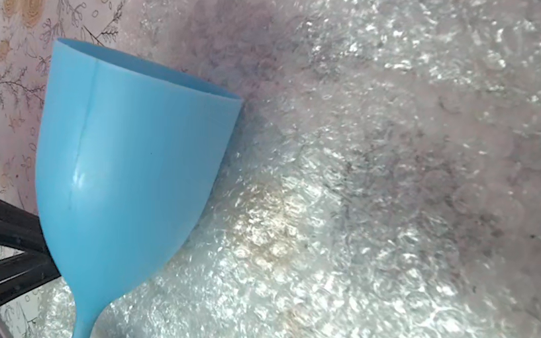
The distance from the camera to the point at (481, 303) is 16.3 cm.
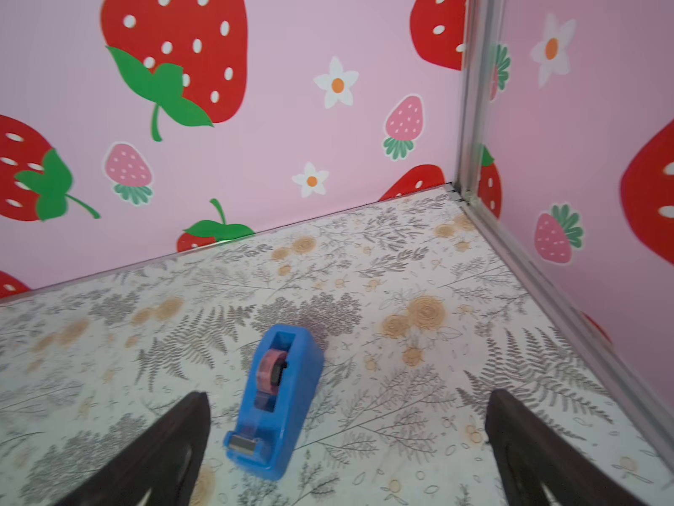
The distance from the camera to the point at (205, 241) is 54.2 cm.
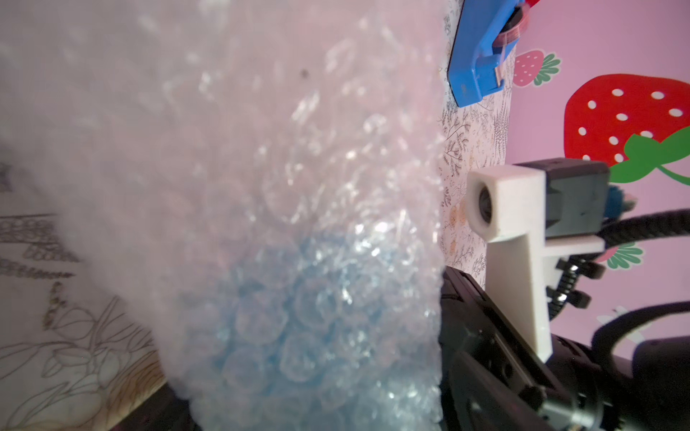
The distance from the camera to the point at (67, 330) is 7.5 cm.
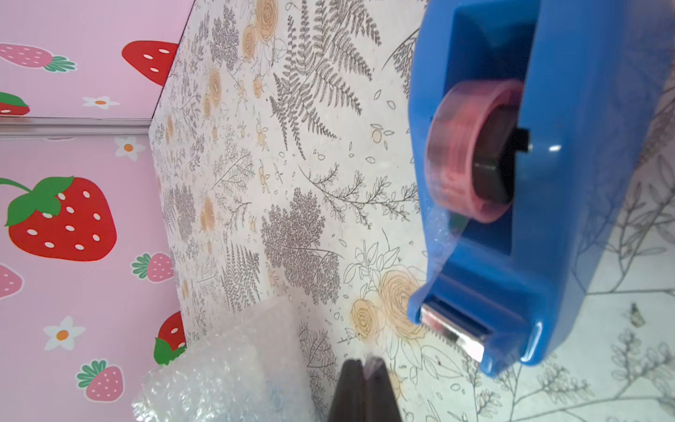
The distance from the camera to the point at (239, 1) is 30.0 cm.
